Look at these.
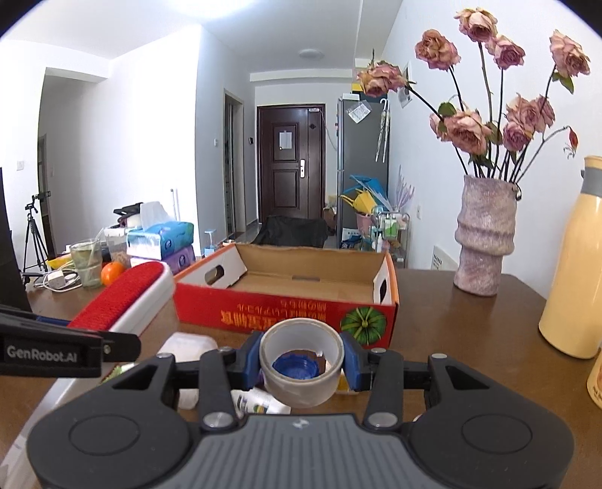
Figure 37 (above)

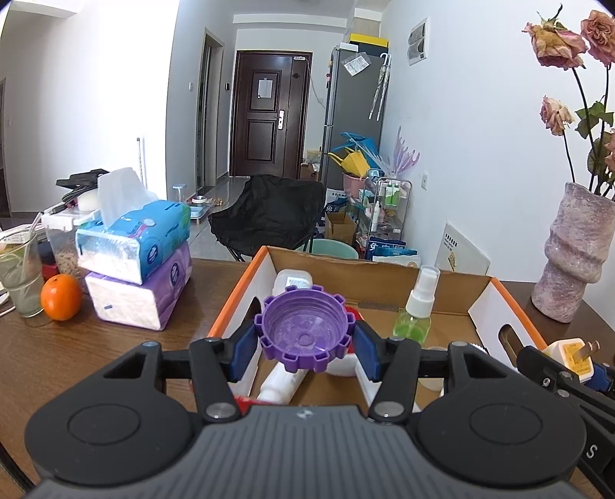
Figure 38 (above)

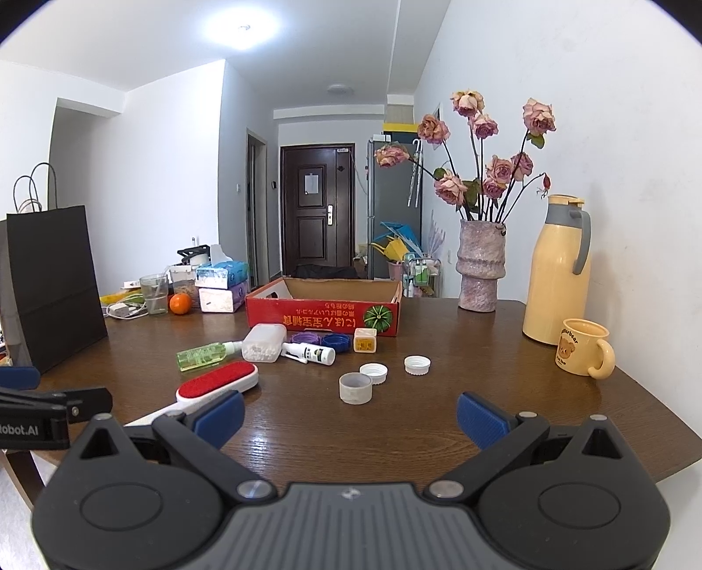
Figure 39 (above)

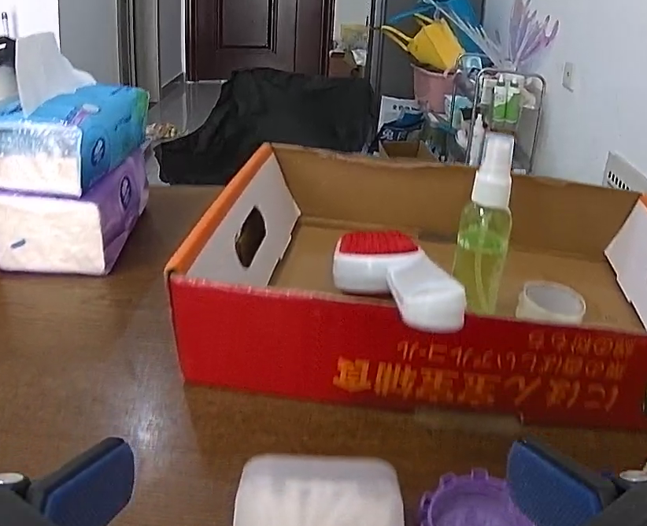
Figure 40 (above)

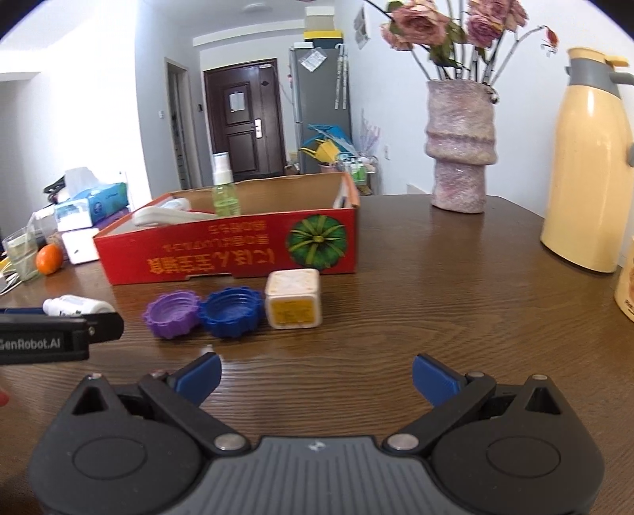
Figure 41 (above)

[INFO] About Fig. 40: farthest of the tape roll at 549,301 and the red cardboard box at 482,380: The tape roll.
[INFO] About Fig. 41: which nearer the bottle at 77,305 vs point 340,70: The bottle at 77,305.
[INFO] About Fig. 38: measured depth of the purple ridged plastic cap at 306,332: 154 mm.
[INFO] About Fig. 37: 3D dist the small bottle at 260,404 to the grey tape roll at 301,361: 85 mm.
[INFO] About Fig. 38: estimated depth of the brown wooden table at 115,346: 260 mm.
